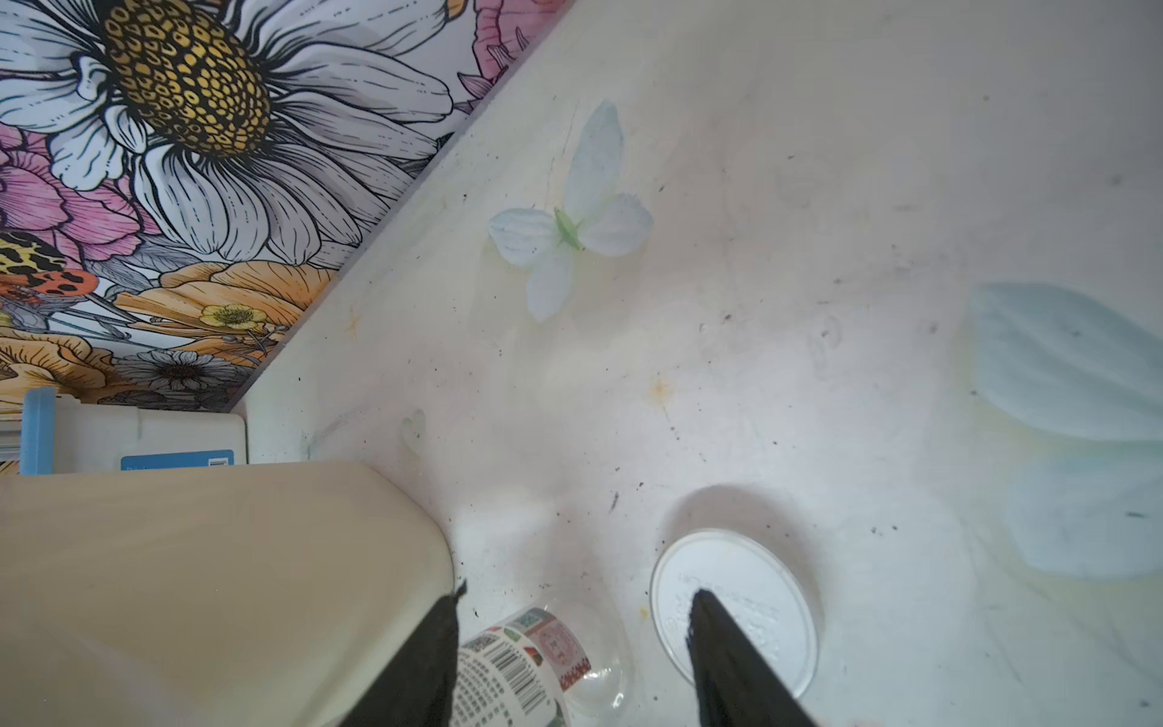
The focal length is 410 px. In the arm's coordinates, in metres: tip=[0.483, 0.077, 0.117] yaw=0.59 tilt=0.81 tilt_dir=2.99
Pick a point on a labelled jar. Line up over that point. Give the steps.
Labelled jar: at (523, 661)
Spot straight below the gripper: (723, 511)
Error right in the image ~ -0.062 m
Error up in the image ~ -0.055 m
Image right, in the arm's axes = (cos(yaw), sin(yaw)) = (cos(0.59), sin(0.59)) = (0.831, 0.556)
Image up, in the arm's axes = (-sin(yaw), cos(yaw)) = (-0.556, 0.831)
Move = error right * image right + error up * image up = -0.062 * (0.831, 0.556) + (-0.055) * (-0.556, 0.831) = (-0.021, -0.080) m
New position = tip + move = (0.483, 0.077) + (-0.021, -0.080) = (0.462, -0.003) m
Length of the move = sqrt((-0.021)**2 + (-0.080)**2) = 0.083 m
Lined up before moving (within 0.02 m)? 0.083 >= 0.02, so no
